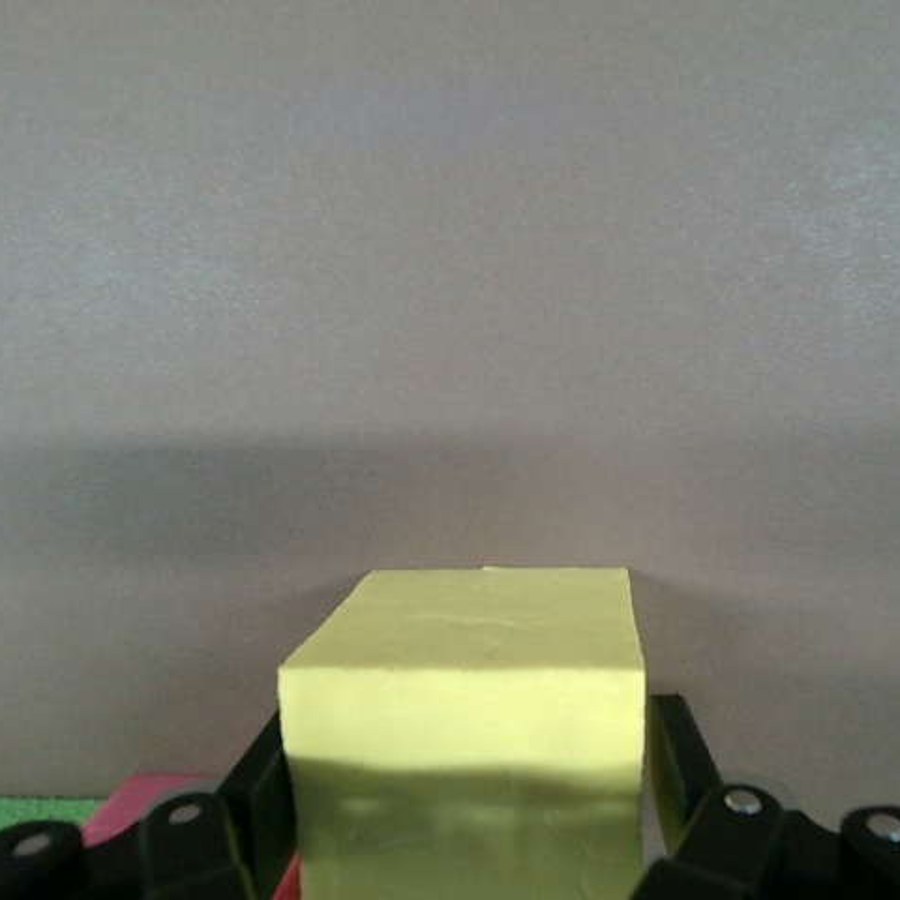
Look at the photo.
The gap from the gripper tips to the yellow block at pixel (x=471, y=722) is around 4.6 cm.
